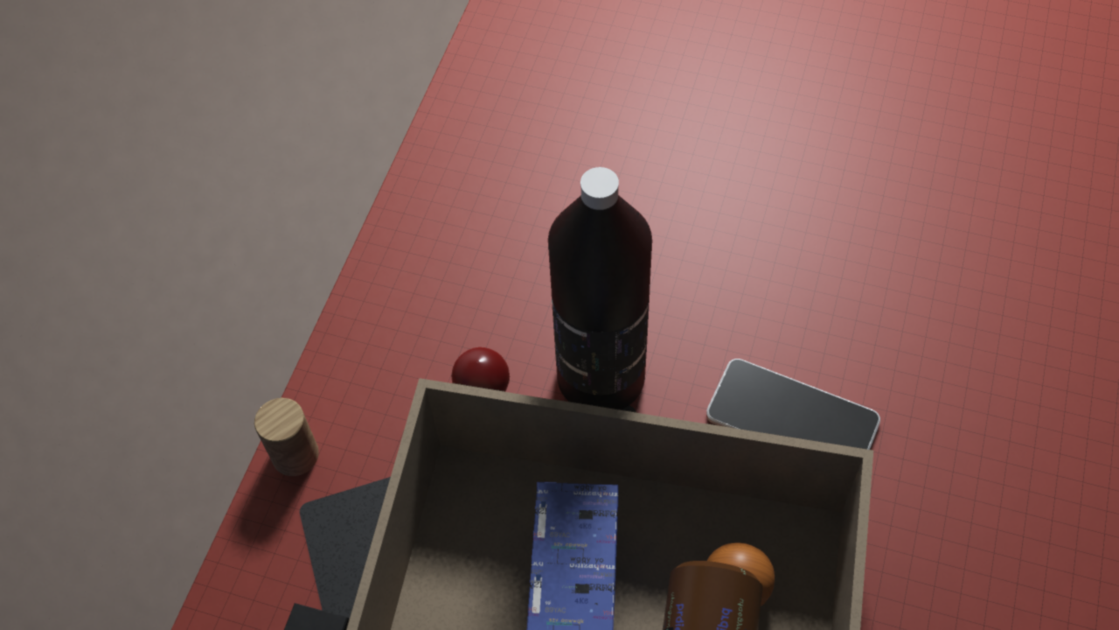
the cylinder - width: 0.043 metres.
